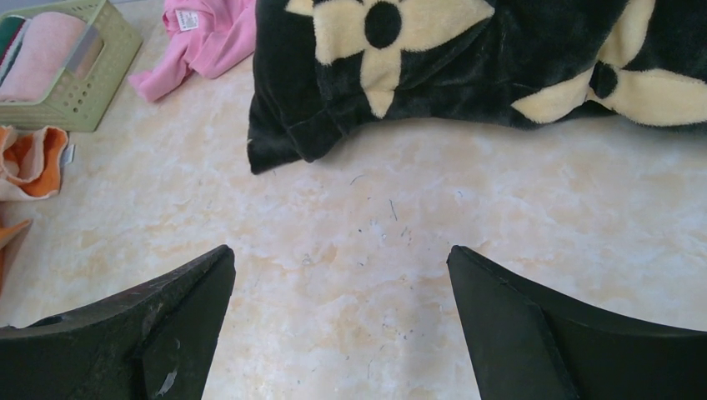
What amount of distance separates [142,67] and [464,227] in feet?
1.908

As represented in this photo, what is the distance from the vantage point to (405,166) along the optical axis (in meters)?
0.373

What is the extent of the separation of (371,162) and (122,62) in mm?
486

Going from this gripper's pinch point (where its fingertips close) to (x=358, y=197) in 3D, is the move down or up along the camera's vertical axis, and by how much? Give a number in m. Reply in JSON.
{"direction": "up", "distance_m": 0.025}

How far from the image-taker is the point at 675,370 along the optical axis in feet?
0.166

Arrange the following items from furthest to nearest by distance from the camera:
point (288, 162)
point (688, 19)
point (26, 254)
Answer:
point (26, 254), point (288, 162), point (688, 19)

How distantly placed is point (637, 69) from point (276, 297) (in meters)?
0.356

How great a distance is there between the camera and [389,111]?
1.144 feet

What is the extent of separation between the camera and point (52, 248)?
49.0cm

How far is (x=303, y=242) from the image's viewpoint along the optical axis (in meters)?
0.375

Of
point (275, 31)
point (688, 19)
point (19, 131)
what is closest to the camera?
point (688, 19)

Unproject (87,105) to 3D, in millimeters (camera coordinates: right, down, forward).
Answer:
(-408, -149, 546)

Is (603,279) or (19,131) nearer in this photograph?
(603,279)

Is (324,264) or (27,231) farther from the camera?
(27,231)

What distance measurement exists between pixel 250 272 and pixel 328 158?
0.150m

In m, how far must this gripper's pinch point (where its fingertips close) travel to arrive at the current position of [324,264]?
0.214

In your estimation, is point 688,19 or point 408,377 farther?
point 408,377

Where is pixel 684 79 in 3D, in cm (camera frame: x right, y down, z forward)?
(22.8, -8.5, 24.5)

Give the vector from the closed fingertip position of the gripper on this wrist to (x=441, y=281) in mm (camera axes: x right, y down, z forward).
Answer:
(81, 49, 169)

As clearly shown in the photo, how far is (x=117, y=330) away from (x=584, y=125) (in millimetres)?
381

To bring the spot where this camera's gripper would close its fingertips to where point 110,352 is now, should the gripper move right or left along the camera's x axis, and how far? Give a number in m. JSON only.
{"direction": "left", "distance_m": 0.044}

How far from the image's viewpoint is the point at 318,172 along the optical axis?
404 mm

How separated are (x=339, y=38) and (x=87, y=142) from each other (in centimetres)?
48.9

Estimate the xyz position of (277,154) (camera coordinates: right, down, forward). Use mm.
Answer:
(-89, -55, 417)

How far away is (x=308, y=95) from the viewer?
33.7cm

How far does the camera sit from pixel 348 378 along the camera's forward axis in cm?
31.0

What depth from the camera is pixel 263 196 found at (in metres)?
0.414
